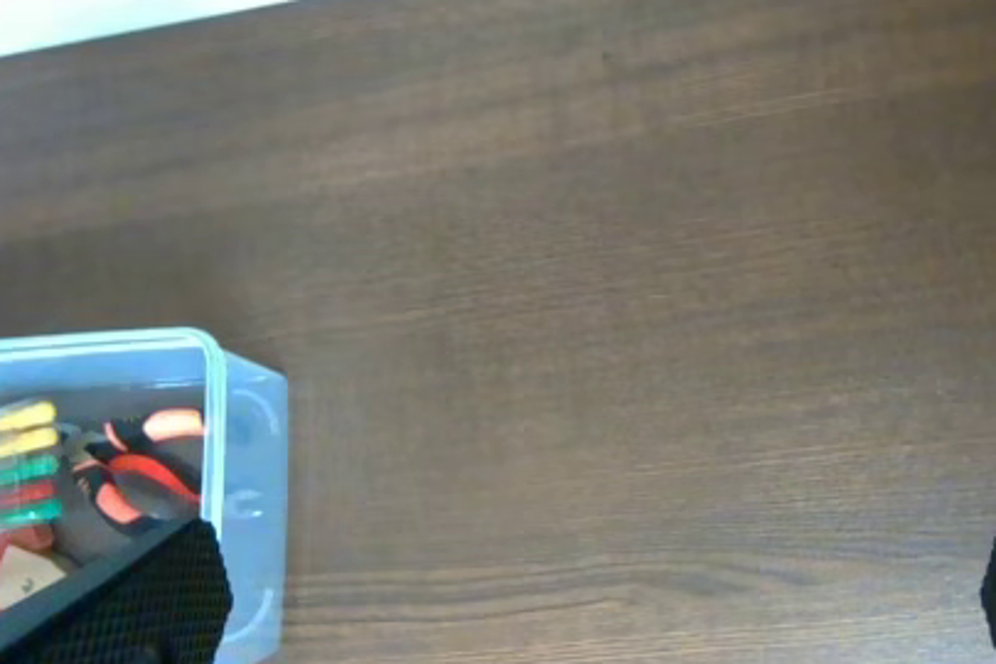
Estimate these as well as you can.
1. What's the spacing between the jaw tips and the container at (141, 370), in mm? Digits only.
446
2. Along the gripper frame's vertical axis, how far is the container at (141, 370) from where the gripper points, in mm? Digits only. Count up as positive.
-173
